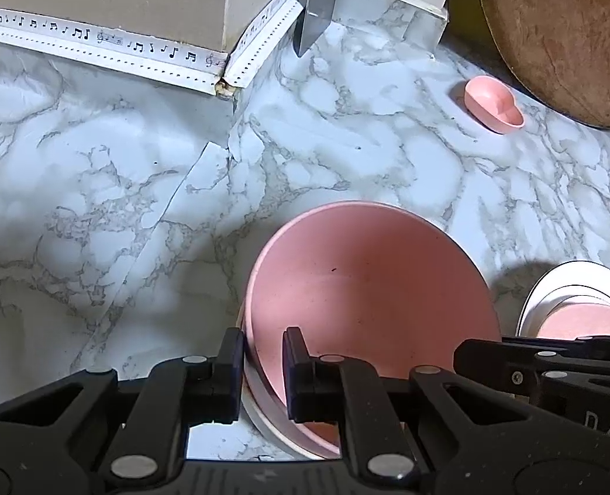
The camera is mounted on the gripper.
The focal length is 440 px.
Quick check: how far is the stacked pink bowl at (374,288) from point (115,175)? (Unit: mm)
roughly 196 millimetres
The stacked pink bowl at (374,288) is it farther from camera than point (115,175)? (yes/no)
no
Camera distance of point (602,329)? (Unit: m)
roughly 0.261 metres
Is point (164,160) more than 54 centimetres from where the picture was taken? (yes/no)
no
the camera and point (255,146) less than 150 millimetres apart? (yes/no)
no
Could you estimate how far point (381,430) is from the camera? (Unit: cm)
roughly 7.1 centimetres
